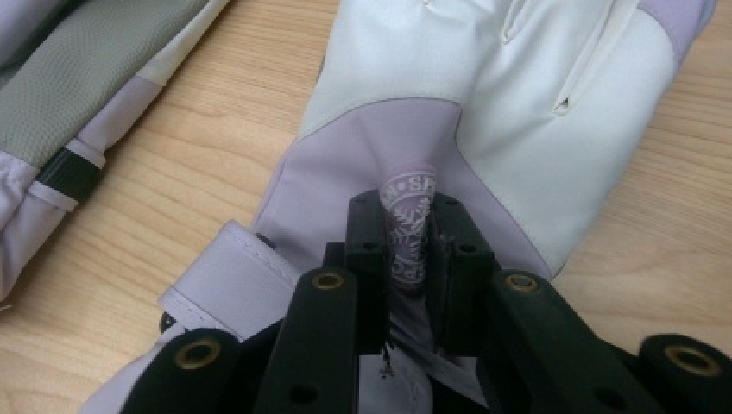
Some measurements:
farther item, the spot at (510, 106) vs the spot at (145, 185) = the spot at (145, 185)
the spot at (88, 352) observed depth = 138 millimeters
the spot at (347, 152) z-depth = 106 millimeters
